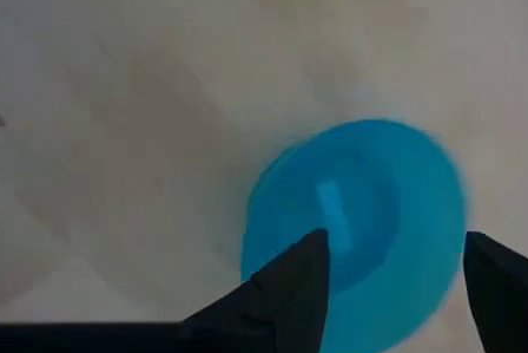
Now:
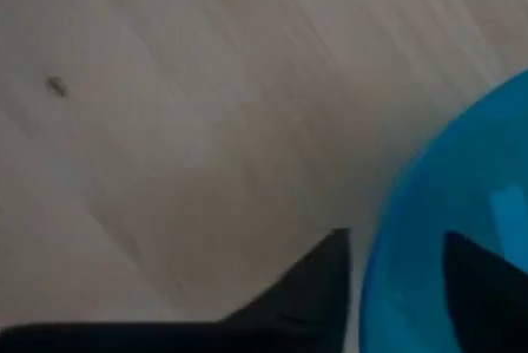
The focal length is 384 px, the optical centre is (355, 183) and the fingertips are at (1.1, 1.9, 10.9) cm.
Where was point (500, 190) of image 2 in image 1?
[324, 183]
